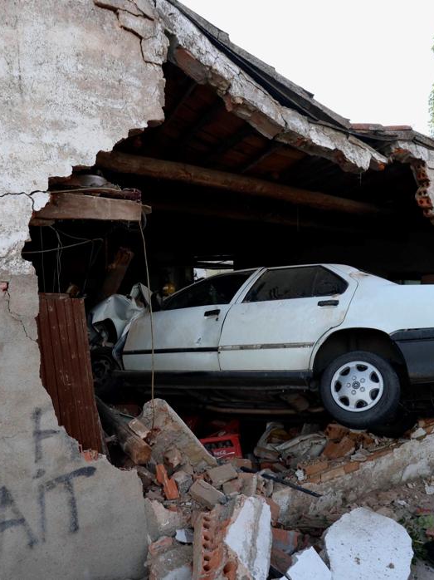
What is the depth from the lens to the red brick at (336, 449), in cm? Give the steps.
Edges: (322, 453), (354, 444)
Physical size across the view: about 36.8 cm
Apparent size = sqrt((354 - 322)^2 + (453 - 444)^2) = 33 px
Focal length: about 440 px
Depth = focal length * physical size / apparent size = 440 * 36.8 / 33 = 490.7 cm
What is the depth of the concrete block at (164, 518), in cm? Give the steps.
Edges: (155, 500), (155, 538)
Physical size across the view: about 26.5 cm
Apparent size = 538 - 500 = 38 px
Depth = focal length * physical size / apparent size = 440 * 26.5 / 38 = 306.8 cm
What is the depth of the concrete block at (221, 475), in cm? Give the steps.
Edges: (207, 479), (236, 467)
Physical size across the view: about 25.4 cm
Apparent size = sqrt((236 - 207)^2 + (479 - 467)^2) = 31 px
Depth = focal length * physical size / apparent size = 440 * 25.4 / 31 = 360.5 cm
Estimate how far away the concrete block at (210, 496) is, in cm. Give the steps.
Edges: (192, 482), (223, 503)
Physical size across the view: about 26.9 cm
Apparent size = sqrt((223 - 192)^2 + (503 - 482)^2) = 37 px
Depth = focal length * physical size / apparent size = 440 * 26.9 / 37 = 319.9 cm
